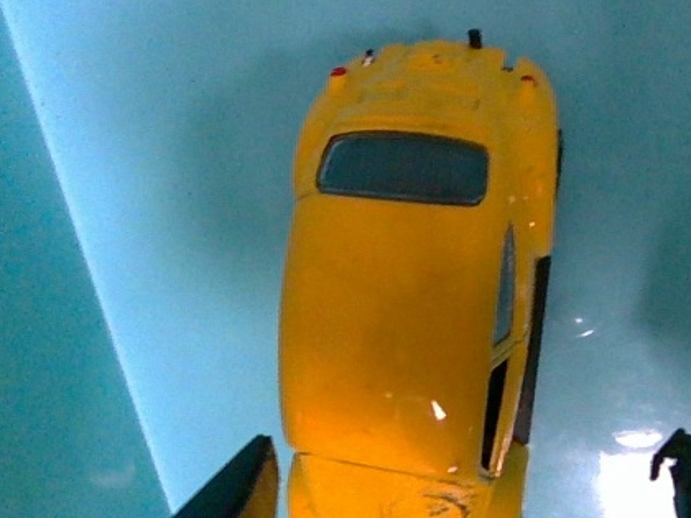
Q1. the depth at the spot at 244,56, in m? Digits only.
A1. 0.141

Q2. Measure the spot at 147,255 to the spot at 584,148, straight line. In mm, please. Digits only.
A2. 102

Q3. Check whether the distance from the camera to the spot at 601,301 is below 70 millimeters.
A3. No.

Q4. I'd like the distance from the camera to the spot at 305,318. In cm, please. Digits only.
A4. 9.7

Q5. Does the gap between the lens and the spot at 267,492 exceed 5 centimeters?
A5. Yes.

